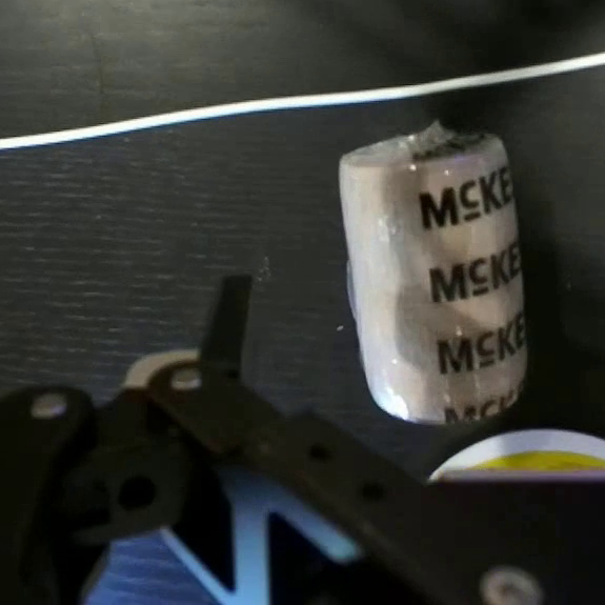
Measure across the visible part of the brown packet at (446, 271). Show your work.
Actual size ~ 5.1 cm
Endpoints: (349, 281), (522, 265)
Apparent size = sqrt((522 - 349)**2 + (281 - 265)**2) = 174 px
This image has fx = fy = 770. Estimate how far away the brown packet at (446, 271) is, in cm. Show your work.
Depth = focal length * actual size / apparent size = 770 * 5.1 / 174 = 22.6 cm
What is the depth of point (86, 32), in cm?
26.7
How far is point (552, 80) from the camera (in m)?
0.243
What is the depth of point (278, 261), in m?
0.274
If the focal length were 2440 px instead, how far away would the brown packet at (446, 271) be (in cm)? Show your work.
Depth = focal length * actual size / apparent size = 2440 * 5.1 / 174 = 71.5 cm
